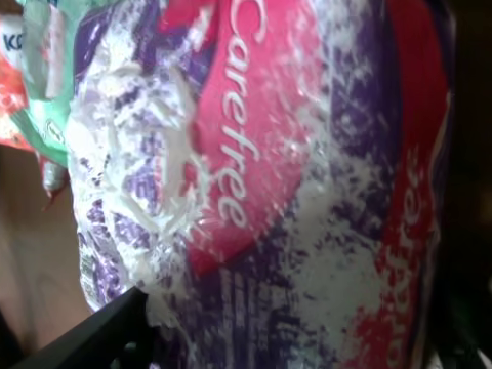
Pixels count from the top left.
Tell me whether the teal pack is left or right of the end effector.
My answer: left.

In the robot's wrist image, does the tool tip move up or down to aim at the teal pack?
Shift up.

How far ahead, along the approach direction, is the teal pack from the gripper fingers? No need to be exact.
About 0.09 meters along the axis.

